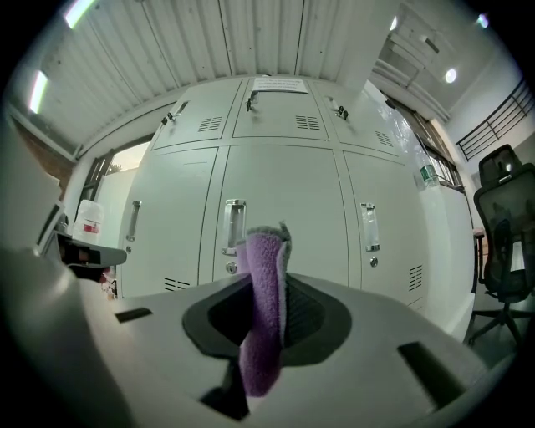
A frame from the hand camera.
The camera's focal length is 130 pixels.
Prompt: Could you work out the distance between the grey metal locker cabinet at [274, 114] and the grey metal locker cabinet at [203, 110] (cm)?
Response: Looks like 25.0 cm.

